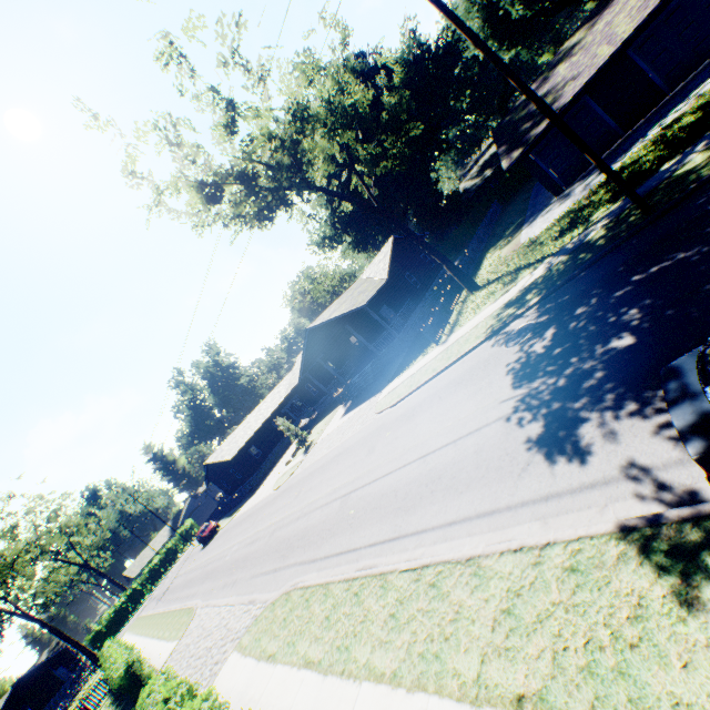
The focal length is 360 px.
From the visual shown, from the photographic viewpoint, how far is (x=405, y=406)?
16.1 m

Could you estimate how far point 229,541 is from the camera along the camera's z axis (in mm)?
29344

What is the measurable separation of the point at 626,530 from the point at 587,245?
1046 centimetres

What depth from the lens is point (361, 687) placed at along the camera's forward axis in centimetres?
605

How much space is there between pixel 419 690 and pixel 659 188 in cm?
1376

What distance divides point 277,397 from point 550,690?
50445 millimetres

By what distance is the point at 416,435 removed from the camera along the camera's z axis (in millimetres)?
12445

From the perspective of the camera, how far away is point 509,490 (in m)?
6.68

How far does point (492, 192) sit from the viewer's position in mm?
41281

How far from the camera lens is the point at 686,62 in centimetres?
1655

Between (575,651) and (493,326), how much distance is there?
11.2 m

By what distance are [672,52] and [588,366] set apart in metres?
19.7

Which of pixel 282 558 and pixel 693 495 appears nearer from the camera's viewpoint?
pixel 693 495

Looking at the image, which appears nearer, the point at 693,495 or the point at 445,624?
the point at 693,495

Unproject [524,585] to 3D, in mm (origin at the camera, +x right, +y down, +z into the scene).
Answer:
(2351, 3199, 4934)

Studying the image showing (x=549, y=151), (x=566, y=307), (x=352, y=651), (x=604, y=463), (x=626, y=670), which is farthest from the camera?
(x=549, y=151)

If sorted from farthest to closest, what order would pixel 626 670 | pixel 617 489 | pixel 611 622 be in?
pixel 617 489
pixel 611 622
pixel 626 670

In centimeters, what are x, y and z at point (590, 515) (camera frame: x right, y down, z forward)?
(333, 226, 501)

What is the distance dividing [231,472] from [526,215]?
42711 millimetres

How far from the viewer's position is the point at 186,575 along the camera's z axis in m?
36.2

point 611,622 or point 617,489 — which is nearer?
point 611,622

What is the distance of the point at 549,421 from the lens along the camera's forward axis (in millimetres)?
7164

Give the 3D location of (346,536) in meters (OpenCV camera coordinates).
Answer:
(-0.26, 5.72, 11.20)
